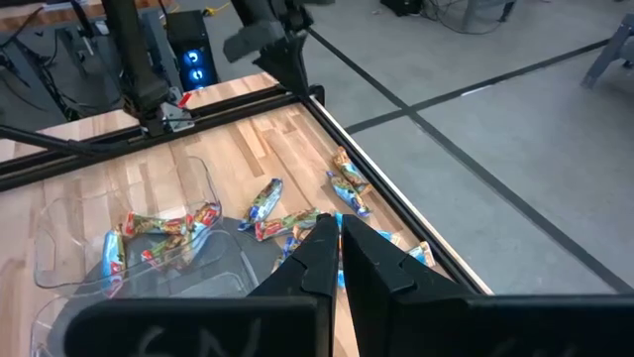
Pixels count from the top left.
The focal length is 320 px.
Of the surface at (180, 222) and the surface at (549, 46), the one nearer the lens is the surface at (180, 222).
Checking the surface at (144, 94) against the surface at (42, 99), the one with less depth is the surface at (144, 94).
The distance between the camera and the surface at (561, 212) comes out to 168cm.
